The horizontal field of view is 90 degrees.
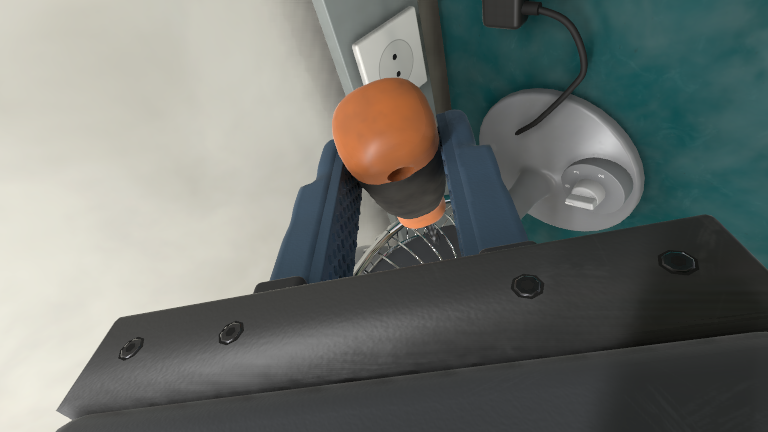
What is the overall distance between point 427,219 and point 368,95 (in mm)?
89

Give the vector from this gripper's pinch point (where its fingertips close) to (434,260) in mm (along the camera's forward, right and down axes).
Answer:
(178, 38, 65)

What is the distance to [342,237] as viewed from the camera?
11.4 cm

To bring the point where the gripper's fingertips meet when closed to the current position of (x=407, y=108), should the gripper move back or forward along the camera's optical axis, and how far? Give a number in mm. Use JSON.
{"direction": "back", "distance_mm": 39}

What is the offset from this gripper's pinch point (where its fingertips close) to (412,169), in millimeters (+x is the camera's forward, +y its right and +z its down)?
(-29, 4, 12)

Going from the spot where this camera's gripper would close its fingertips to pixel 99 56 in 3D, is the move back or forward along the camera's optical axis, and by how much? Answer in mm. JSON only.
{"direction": "forward", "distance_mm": 128}

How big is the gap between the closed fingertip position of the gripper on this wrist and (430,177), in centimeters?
2.5

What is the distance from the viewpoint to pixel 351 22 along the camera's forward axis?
0.353 meters

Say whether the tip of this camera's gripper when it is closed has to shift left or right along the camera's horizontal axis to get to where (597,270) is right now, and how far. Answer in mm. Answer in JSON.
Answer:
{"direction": "right", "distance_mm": 26}

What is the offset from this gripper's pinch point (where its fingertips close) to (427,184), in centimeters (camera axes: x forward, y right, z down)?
(-1.3, 1.0, 1.6)

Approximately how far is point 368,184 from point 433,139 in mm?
25

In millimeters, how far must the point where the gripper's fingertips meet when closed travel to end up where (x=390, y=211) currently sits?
26

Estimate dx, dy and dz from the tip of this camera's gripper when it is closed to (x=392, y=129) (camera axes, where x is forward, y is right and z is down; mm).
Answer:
(-41, -3, 2)

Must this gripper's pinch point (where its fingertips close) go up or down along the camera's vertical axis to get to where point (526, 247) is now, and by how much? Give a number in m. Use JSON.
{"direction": "down", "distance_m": 0.032}

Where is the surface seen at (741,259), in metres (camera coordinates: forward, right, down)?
(0.052, 0.049, 0.006)

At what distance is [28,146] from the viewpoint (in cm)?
27.3

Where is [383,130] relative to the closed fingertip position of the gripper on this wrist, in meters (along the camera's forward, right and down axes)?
(-0.041, -0.005, 0.002)

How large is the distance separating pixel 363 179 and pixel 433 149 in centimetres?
2.3

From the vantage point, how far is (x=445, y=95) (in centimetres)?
57.3

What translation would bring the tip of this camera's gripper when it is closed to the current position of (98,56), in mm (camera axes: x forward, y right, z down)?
(128, -212, -88)
